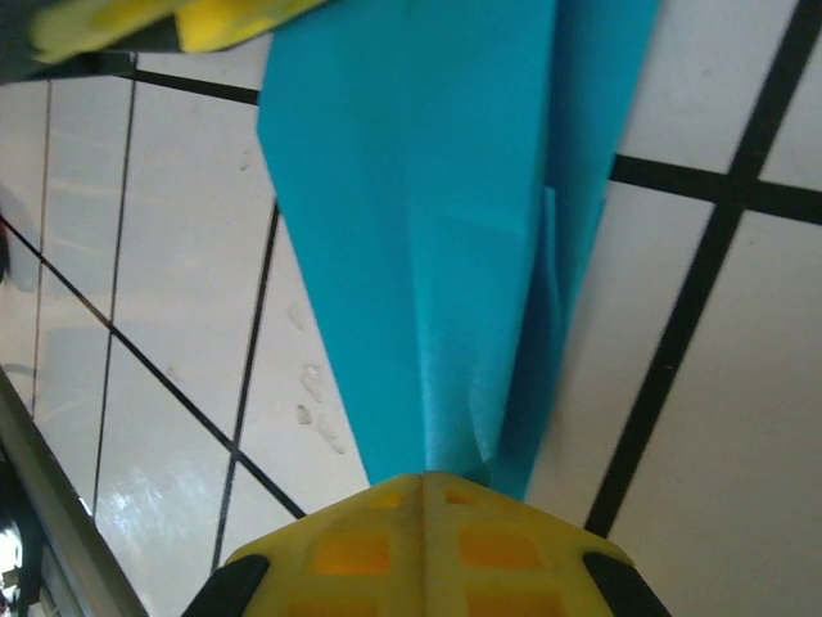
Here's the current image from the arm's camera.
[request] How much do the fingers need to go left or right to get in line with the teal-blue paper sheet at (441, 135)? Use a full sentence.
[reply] In the left-right direction, the teal-blue paper sheet is displaced from the claw by 0.3 cm to the right.
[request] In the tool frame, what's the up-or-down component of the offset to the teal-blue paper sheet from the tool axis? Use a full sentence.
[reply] From the hand camera's perspective, the teal-blue paper sheet is offset from the gripper centerline by 6.0 cm up.
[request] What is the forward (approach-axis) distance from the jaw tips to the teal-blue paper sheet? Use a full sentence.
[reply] The teal-blue paper sheet lies ahead of the gripper tips, along the gripper axis, by 2.7 cm.
